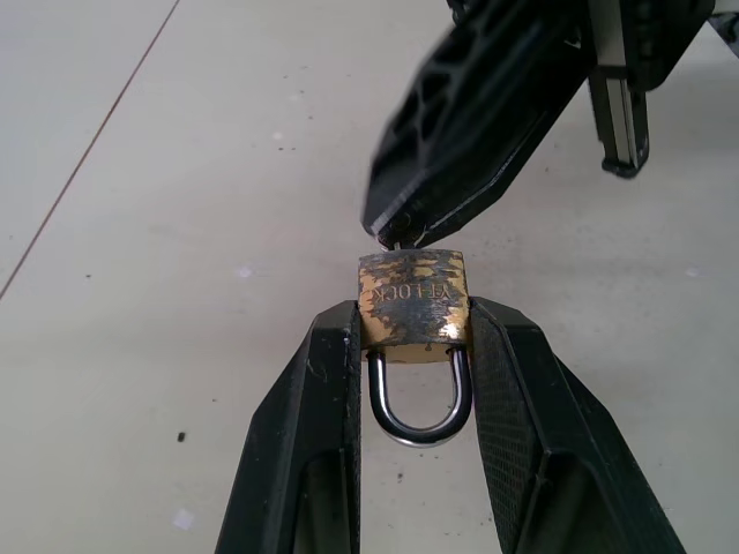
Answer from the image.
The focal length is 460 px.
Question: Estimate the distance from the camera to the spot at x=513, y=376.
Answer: 0.069 m

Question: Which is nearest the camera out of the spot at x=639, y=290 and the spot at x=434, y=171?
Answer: the spot at x=434, y=171

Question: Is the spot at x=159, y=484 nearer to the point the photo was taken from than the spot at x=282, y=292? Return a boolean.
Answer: true

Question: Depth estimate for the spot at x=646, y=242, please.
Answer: 0.196 m

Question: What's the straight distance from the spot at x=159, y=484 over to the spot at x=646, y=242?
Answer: 0.210 m

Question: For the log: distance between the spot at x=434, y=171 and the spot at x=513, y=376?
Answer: 0.046 m

